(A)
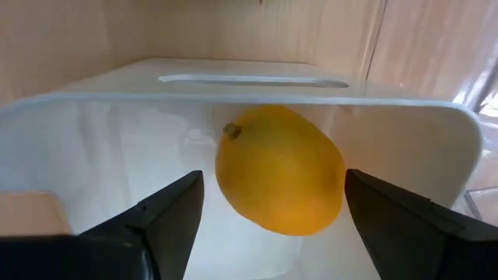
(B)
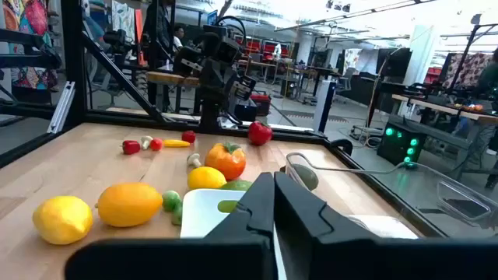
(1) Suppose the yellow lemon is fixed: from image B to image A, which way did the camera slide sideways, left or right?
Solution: left
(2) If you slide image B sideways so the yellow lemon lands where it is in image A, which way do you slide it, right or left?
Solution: right
